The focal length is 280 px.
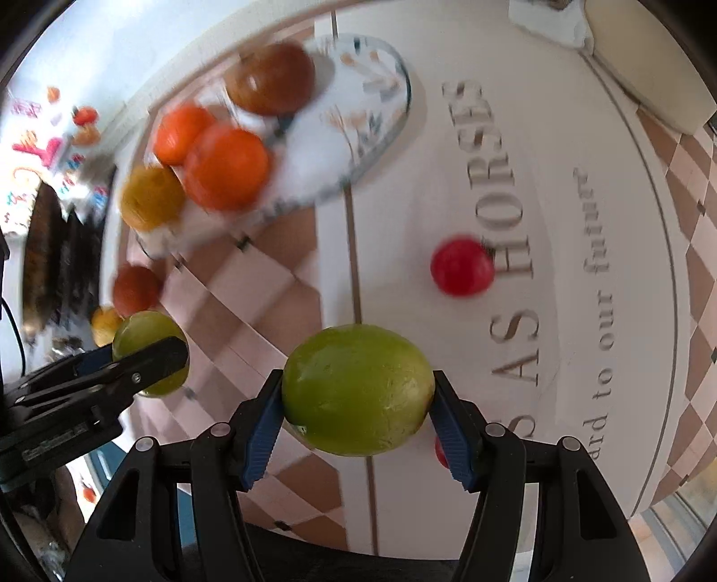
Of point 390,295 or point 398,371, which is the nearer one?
point 398,371

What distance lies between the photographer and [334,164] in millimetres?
156

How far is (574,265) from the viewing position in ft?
0.395

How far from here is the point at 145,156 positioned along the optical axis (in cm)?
26.0

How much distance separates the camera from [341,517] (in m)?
0.163

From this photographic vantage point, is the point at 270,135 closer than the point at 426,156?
No

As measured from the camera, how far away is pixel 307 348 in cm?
9.8

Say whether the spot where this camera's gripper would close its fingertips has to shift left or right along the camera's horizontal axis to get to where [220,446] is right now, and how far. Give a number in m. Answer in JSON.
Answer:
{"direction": "left", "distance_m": 0.040}

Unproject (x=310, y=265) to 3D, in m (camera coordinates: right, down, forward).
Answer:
(-0.029, -0.024, 0.171)

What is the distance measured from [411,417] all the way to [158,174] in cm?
24.2

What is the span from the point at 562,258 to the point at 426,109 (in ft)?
0.416

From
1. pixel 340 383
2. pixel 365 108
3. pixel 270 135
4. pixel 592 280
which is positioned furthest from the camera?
pixel 270 135

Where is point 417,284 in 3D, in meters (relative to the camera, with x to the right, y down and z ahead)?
(0.034, -0.011, 0.150)

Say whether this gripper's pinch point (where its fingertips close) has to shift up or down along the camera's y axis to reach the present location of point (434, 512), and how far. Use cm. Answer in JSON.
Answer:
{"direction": "down", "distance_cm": 10.4}

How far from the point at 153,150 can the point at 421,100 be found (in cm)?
22.7

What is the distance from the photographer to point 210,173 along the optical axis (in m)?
0.138

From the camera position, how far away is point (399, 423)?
0.088m

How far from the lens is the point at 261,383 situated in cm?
18.3

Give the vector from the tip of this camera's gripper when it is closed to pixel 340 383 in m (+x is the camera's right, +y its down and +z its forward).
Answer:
(-0.006, -0.011, -0.042)

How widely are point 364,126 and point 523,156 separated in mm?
101

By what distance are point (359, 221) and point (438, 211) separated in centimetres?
4.7

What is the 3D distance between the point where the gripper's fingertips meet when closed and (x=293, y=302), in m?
0.072

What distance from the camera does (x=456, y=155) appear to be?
0.466 ft

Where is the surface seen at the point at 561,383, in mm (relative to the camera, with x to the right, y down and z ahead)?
(117, 46, 122)

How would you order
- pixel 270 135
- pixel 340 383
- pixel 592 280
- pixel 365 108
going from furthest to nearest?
pixel 270 135, pixel 365 108, pixel 592 280, pixel 340 383

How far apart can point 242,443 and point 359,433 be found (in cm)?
3.9

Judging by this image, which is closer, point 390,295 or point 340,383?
point 340,383
